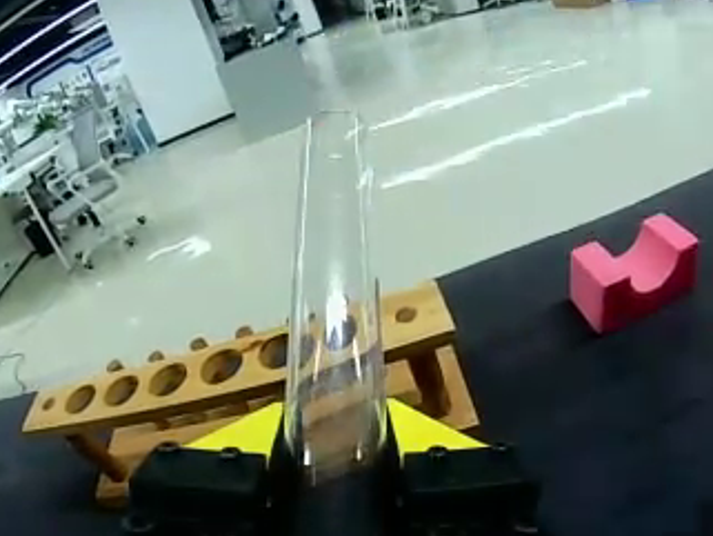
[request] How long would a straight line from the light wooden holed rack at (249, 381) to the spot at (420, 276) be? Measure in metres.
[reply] Around 1.55 m, point to point.
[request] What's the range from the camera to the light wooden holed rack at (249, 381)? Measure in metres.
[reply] About 0.20 m.
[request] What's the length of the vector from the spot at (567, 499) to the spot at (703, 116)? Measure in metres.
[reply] They're about 2.79 m apart.
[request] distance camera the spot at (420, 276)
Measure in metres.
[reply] Maybe 1.72 m.
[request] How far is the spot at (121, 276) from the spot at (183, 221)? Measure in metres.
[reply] It's about 0.58 m.
